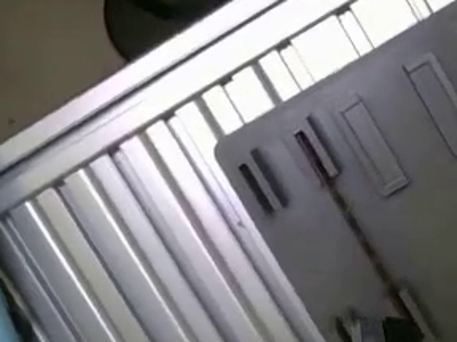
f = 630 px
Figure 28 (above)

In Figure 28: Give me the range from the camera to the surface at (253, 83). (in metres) 0.370
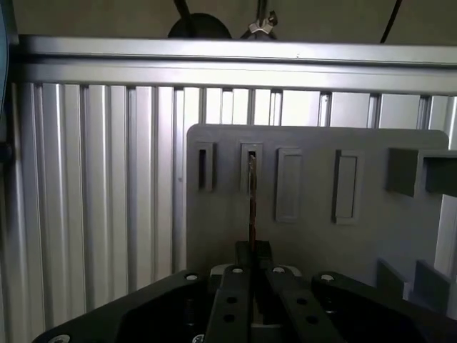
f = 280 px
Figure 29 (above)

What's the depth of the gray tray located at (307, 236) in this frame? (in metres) 0.231
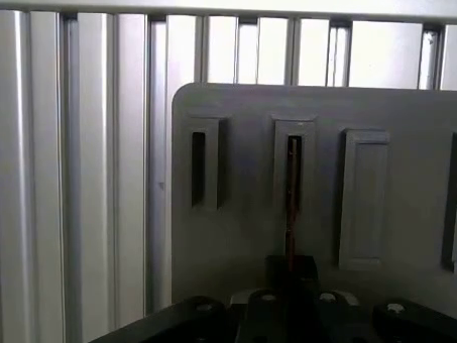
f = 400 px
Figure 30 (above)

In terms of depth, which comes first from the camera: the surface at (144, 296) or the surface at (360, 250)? surface at (360, 250)
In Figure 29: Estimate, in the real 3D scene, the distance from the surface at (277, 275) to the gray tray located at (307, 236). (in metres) 0.121
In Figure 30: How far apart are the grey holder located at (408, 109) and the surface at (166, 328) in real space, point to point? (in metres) 0.123
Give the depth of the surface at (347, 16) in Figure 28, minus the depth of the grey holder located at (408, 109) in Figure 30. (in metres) 0.202
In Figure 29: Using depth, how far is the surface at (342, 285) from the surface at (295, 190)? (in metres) 0.114
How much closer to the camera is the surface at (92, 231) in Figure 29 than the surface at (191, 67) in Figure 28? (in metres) 0.129
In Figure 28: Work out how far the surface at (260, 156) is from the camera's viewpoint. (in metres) 0.362
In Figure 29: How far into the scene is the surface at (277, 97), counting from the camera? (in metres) 0.226
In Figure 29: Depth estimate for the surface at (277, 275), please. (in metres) 0.118
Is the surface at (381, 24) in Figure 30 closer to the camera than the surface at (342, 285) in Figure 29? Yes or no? No.
